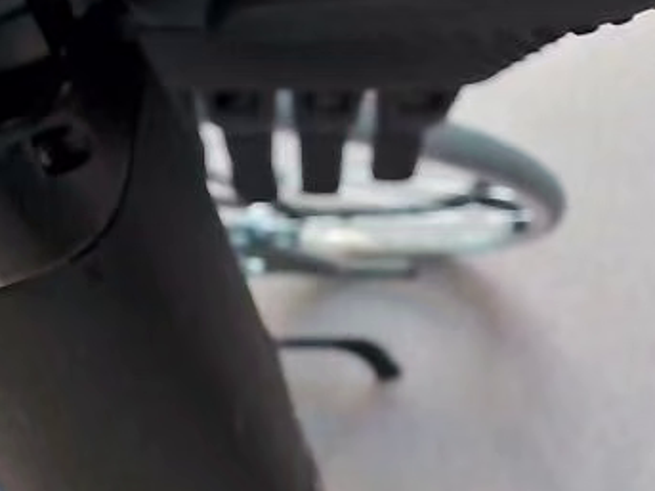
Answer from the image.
camera depth of point [264, 46]:
7.4 cm
point [654, 107] / point [348, 6] distance:
75.4 cm
depth at point [654, 107]:
71.3 cm
depth gap point [503, 381] vs point [348, 6]:
66.0 cm
point [533, 342] distance from lens:
71.9 cm
